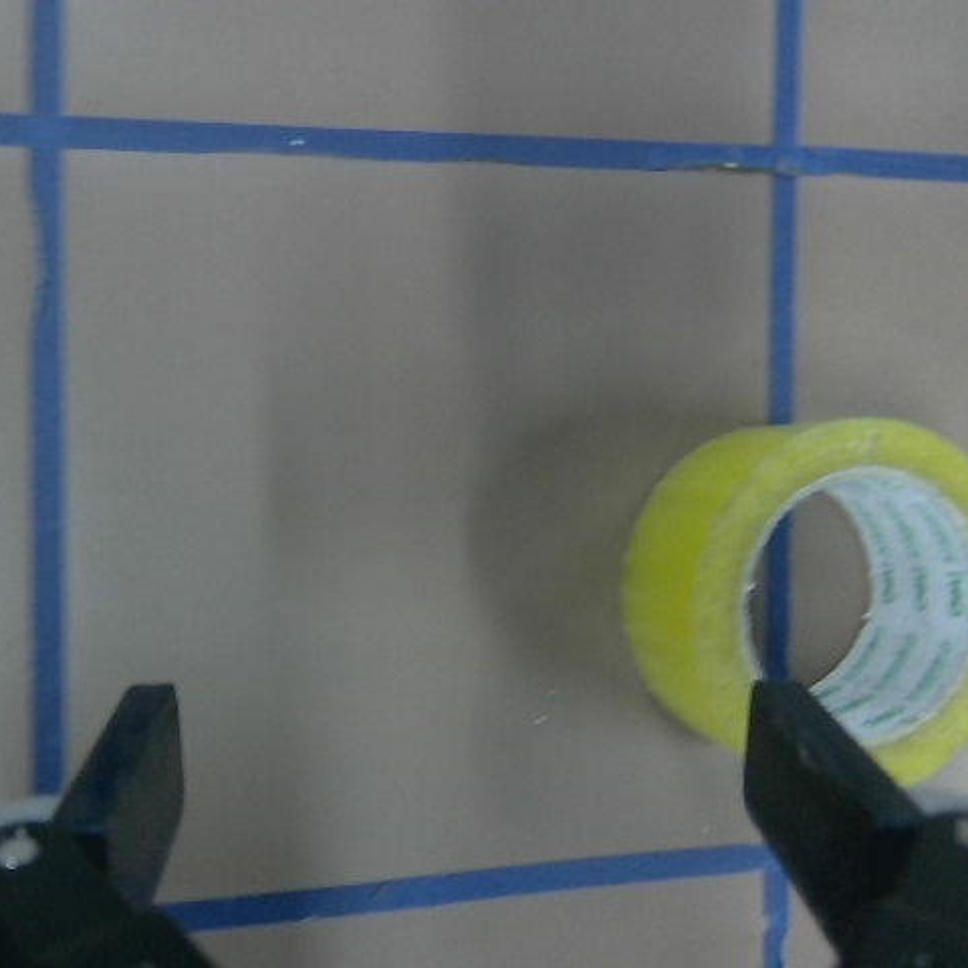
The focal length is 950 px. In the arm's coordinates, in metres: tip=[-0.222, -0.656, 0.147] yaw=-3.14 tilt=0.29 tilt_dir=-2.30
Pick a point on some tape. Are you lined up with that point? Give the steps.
Tape: pixel (922, 676)
Where the gripper would land: (354, 607)
Offset right in the image ~ 0.172 m
Offset up in the image ~ -0.022 m
Image right, in the arm's axes = (cos(yaw), sin(yaw)) = (cos(-3.14), sin(-3.14)) = (-1.000, -0.002)
Image up, in the arm's axes = (-sin(yaw), cos(yaw)) = (0.002, -1.000)
Move = offset right * image right + offset up * image up = 0.172 * (-1.000, -0.002) + (-0.022) * (0.002, -1.000) = (-0.172, 0.022) m
Target = tip + move = (-0.222, -0.656) + (-0.172, 0.022) = (-0.394, -0.634) m
Length of the move = sqrt((-0.172)**2 + 0.022**2) = 0.173 m
Lined up (within 0.02 m)? 0.173 >= 0.02, so no
